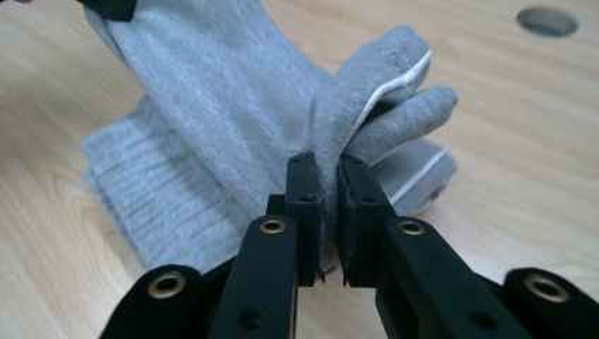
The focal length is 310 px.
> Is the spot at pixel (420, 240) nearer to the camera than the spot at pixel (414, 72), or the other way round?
The spot at pixel (420, 240)
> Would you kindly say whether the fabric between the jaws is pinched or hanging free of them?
Pinched between the jaws
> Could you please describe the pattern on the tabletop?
It has a light wood-grain pattern.
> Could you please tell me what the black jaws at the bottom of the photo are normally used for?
They are used for gripping and holding things.
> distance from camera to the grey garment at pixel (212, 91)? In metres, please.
0.147 m
